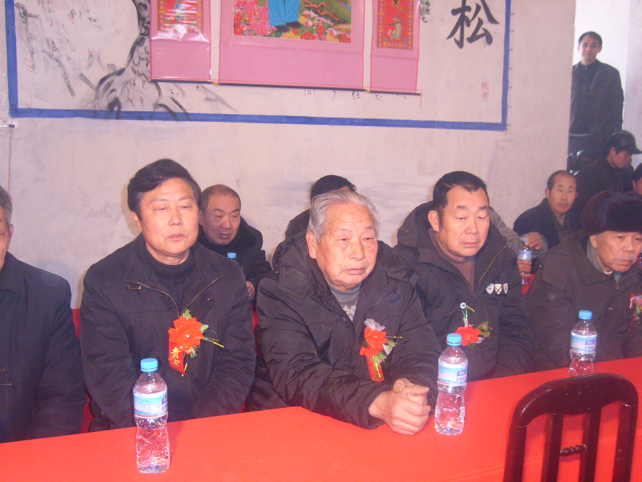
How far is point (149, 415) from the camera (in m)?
1.208
